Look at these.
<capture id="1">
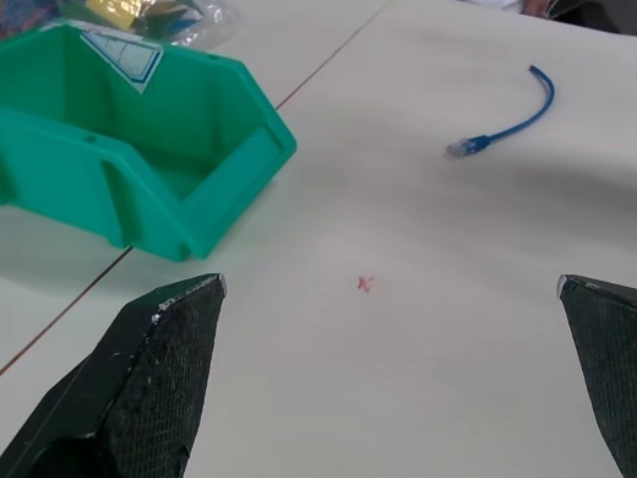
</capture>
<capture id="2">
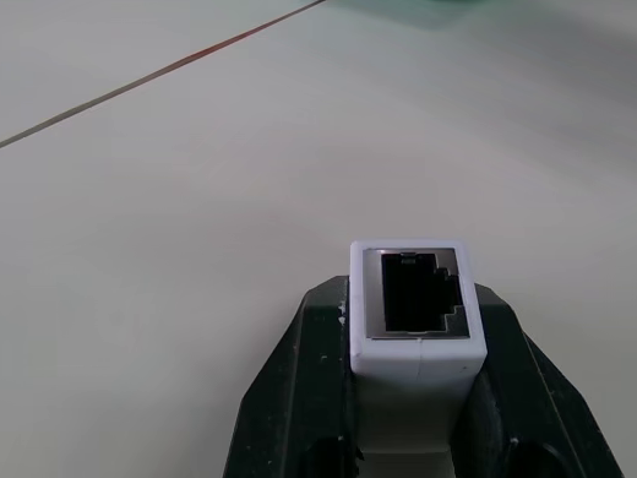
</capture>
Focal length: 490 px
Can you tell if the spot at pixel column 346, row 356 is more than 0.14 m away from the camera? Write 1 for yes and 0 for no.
0

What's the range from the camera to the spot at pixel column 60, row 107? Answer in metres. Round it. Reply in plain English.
The distance between the lens and the spot at pixel column 60, row 107 is 0.15 m.

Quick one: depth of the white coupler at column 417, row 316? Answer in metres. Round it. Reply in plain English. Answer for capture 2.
Looking through the camera, the white coupler at column 417, row 316 is about 0.08 m away.

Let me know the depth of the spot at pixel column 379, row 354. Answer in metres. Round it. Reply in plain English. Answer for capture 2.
Seen from the camera, the spot at pixel column 379, row 354 lies at a depth of 0.06 m.

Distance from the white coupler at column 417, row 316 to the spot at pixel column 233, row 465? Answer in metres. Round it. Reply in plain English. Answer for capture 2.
The distance of the spot at pixel column 233, row 465 from the white coupler at column 417, row 316 is about 0.04 m.

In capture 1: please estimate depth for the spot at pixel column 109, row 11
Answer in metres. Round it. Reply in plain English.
The camera sees the spot at pixel column 109, row 11 at a depth of 0.42 m.

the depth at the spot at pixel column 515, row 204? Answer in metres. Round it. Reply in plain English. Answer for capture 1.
The image puts the spot at pixel column 515, row 204 at a depth of 0.34 m.

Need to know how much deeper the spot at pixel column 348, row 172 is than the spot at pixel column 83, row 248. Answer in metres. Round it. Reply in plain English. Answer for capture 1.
Subtracting the depth of the spot at pixel column 83, row 248 from that of the spot at pixel column 348, row 172 gives 0.07 m.

